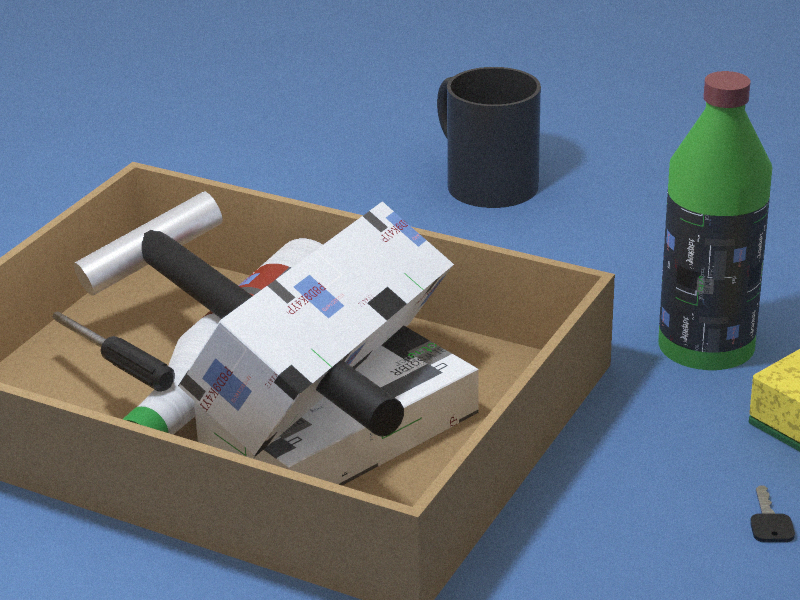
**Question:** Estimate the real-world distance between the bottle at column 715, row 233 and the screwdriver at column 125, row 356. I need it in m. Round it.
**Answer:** 0.4m

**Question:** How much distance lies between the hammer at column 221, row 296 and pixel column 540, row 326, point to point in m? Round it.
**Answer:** 0.2m

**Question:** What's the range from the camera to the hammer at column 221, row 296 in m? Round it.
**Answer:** 1.2m

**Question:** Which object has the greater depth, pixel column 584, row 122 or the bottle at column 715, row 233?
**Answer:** Pixel column 584, row 122

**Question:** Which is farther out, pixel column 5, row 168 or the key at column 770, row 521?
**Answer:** Pixel column 5, row 168

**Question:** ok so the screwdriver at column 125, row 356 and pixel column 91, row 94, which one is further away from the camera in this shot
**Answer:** Pixel column 91, row 94

